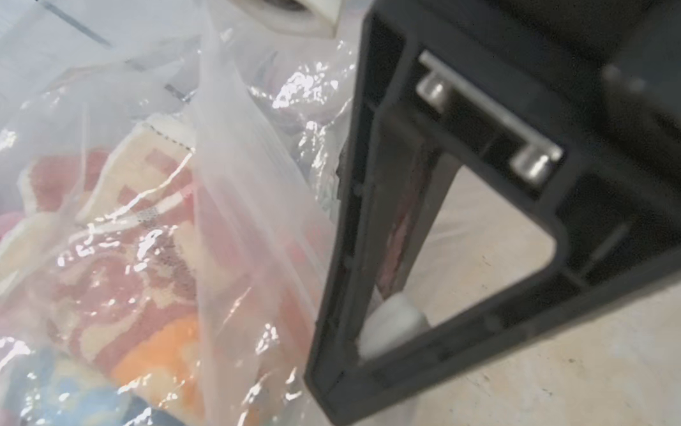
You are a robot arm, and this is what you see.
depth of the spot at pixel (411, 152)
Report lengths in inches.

The depth is 3 inches.

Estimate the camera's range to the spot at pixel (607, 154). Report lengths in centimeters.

5 centimeters from the camera.

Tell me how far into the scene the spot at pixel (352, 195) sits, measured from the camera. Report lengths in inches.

Estimated at 3 inches.

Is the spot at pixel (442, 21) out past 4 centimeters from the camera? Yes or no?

Yes.

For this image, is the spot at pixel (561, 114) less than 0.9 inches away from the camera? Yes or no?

No.

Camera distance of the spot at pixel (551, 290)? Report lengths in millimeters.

About 64 millimeters.

